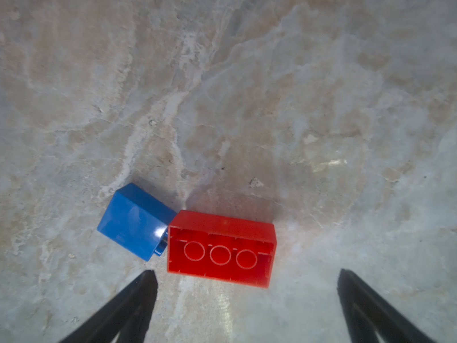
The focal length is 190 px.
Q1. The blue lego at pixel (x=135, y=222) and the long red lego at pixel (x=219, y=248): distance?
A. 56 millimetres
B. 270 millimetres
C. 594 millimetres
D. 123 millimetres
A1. A

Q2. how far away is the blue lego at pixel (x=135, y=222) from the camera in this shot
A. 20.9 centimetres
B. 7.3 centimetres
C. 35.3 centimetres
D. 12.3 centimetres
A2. D

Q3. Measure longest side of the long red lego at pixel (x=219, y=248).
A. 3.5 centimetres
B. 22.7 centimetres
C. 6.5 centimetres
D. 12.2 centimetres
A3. C

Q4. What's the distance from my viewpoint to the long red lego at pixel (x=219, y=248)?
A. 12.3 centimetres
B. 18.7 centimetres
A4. A

